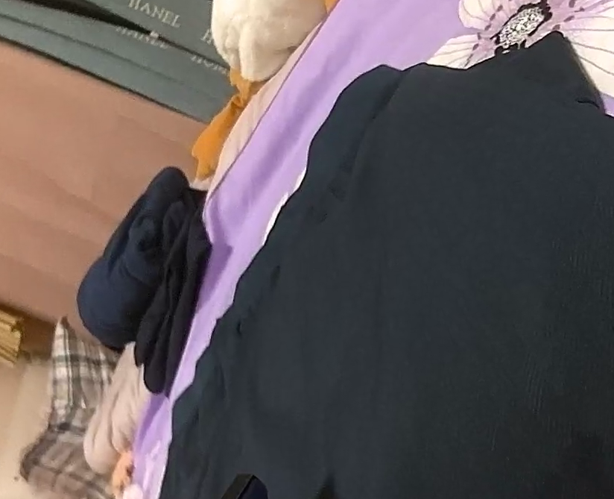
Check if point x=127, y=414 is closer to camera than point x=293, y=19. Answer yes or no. no
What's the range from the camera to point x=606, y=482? 6 centimeters
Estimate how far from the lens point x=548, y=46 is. 17 centimeters
